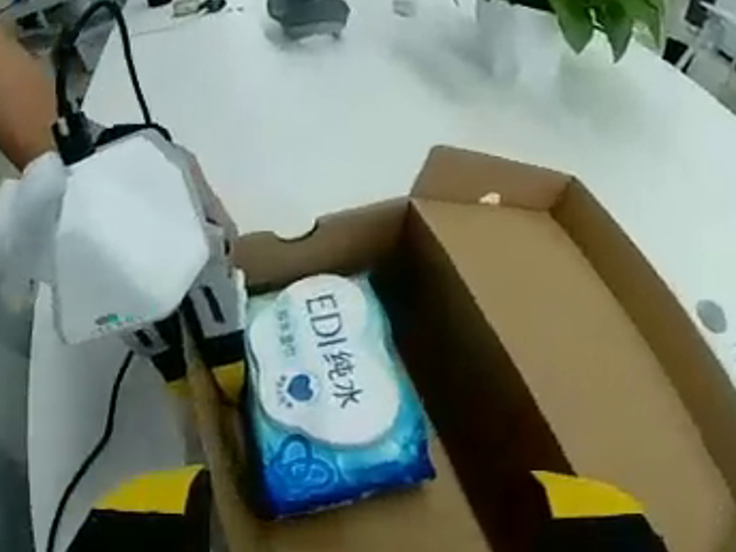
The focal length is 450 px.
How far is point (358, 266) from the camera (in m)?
0.302
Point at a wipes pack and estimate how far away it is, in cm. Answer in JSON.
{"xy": [334, 414], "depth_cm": 22.2}
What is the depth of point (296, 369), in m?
0.238
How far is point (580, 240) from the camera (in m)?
0.327
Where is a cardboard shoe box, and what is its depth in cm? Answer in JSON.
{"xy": [555, 356], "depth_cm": 22.4}
